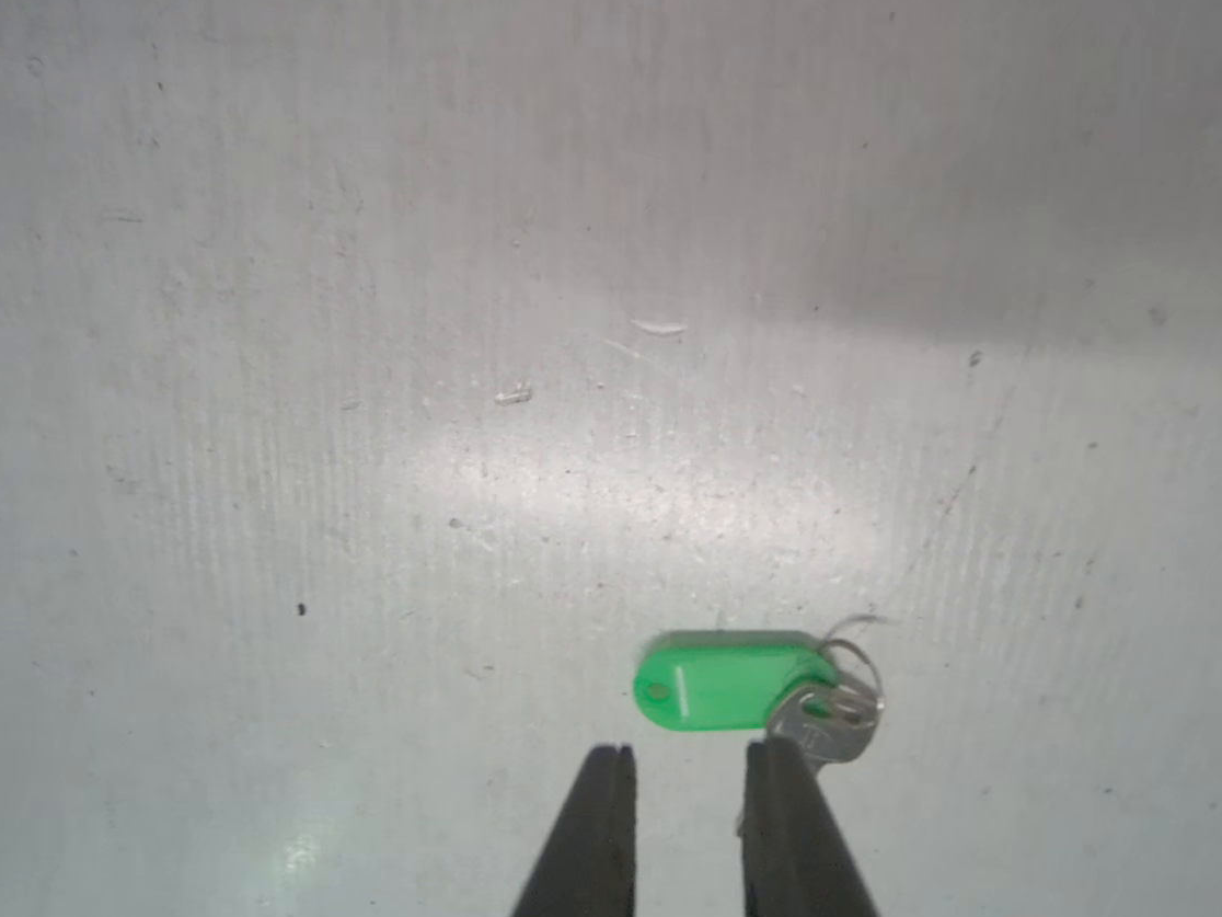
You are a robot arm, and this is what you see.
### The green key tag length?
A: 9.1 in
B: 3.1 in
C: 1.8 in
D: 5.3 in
C

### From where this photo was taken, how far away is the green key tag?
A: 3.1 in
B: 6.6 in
B

